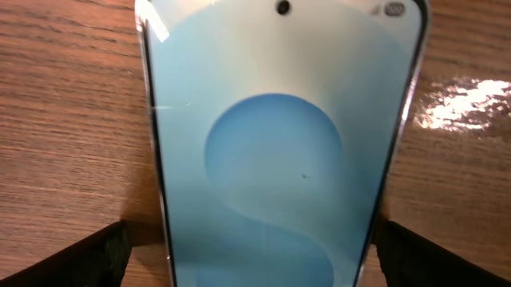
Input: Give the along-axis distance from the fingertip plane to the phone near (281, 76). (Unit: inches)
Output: 0.2 in.
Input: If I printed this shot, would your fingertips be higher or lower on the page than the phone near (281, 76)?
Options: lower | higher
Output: lower
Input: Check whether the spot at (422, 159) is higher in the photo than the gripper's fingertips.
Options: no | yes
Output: yes
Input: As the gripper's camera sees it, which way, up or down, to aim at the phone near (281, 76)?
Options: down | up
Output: up
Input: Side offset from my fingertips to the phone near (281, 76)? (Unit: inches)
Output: 0.3 in to the right.
